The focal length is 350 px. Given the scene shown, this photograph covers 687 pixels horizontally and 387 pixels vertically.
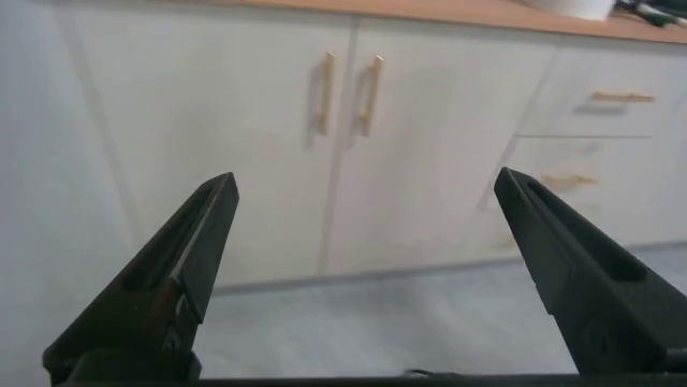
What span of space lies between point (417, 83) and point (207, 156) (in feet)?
1.336

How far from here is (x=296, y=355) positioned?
2.941 ft

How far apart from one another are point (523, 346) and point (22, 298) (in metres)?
1.129

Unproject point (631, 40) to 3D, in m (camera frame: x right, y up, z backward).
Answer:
(0.574, 0.315, -0.682)

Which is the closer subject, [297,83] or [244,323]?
[297,83]

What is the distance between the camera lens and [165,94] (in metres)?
0.555

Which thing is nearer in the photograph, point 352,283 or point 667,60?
point 667,60

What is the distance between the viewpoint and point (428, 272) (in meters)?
1.145

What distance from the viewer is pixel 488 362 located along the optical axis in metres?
0.953

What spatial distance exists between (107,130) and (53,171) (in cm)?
10.9

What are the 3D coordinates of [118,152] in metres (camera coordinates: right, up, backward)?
(-0.388, 0.082, -0.600)

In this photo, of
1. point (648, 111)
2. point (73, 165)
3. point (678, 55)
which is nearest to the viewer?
point (73, 165)

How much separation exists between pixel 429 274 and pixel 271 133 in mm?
744

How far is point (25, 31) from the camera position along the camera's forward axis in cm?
44.4

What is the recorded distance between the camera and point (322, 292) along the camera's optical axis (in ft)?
3.397

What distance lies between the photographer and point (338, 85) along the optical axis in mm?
609

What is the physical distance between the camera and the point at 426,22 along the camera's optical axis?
56.6cm

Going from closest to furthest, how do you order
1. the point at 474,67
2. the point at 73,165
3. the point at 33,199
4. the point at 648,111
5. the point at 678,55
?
the point at 33,199
the point at 73,165
the point at 474,67
the point at 678,55
the point at 648,111

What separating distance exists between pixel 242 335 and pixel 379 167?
1.865 feet

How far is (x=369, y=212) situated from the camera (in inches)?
32.94

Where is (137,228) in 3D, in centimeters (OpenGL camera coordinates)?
(-42.1, -6.0, -71.3)

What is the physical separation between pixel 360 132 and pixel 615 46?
537mm

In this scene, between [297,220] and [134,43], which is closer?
[134,43]
